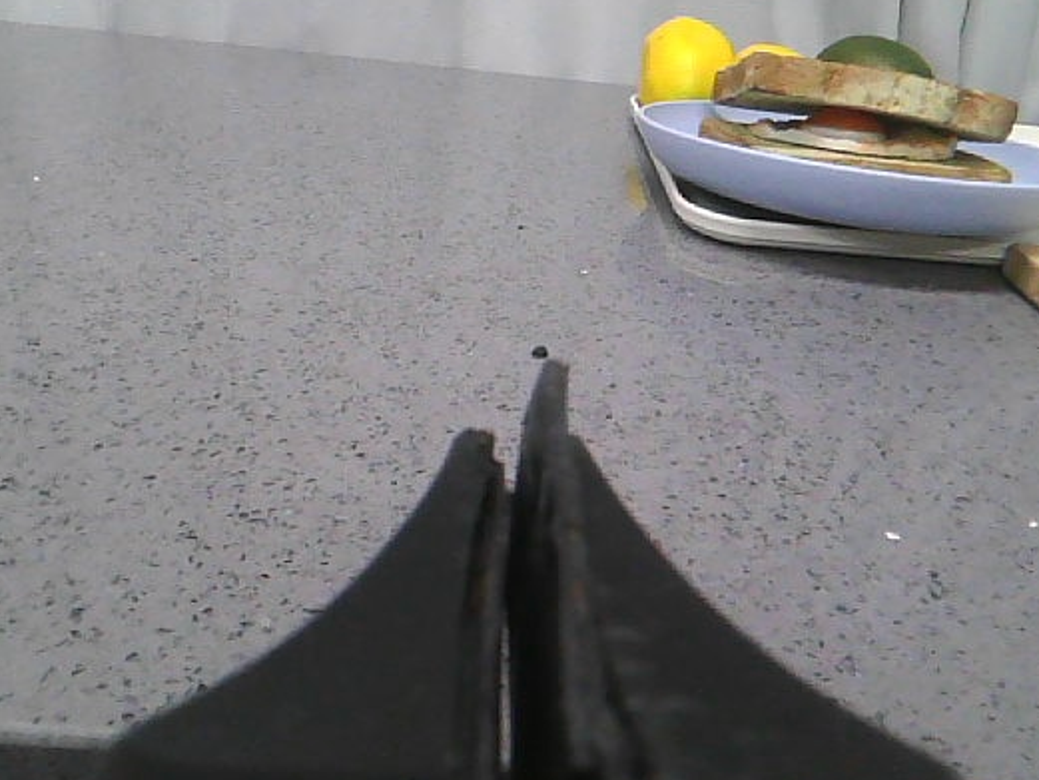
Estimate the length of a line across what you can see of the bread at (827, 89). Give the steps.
Actual size ≈ 14.5 cm
Edges: (717, 74), (1015, 116)
Size in pixels = sqrt((1015 - 717)^2 + (116 - 74)^2) = 301 px
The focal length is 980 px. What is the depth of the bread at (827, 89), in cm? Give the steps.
Distance = focal length * actual size / size in pixels = 980 * 14.5 / 301 = 47.2 cm
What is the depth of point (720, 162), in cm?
43.6
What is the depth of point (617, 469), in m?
0.281
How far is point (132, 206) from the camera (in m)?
0.433
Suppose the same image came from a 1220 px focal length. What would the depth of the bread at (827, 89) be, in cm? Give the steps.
Distance = focal length * actual size / size in pixels = 1220 * 14.5 / 301 = 58.8 cm
